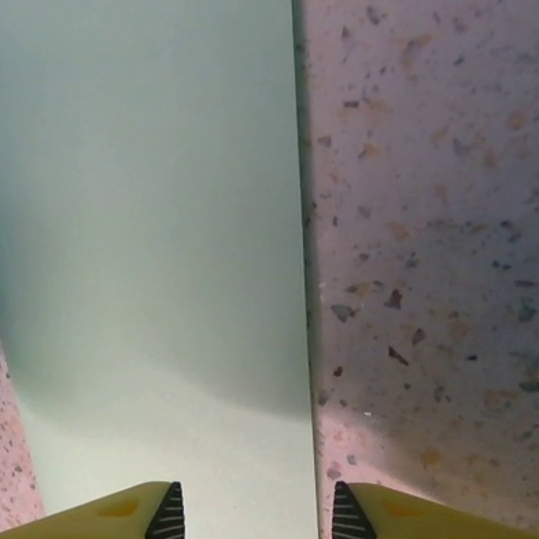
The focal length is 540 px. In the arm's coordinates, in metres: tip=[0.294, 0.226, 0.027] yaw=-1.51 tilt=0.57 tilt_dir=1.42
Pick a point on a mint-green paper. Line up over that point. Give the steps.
Mint-green paper: at (121, 114)
Where the gripper would land: (310, 450)
Offset right in the image ≈ -0.043 m
Offset up in the image ≈ 0.065 m
Image right, in the arm's axes = (cos(yaw), sin(yaw)) = (cos(-1.51), sin(-1.51)) = (0.061, -0.998)
Image up, in the arm's axes = (-sin(yaw), cos(yaw)) = (0.998, 0.061)
Move = offset right * image right + offset up * image up = -0.043 * (0.061, -0.998) + 0.065 * (0.998, 0.061) = (0.062, 0.047) m
Goal = tip + move = (0.294, 0.226) + (0.062, 0.047) = (0.356, 0.273) m
Length of the move = sqrt(0.062^2 + 0.047^2) = 0.078 m
Already lined up (within 0.02 m)? 0.078 >= 0.02, so no
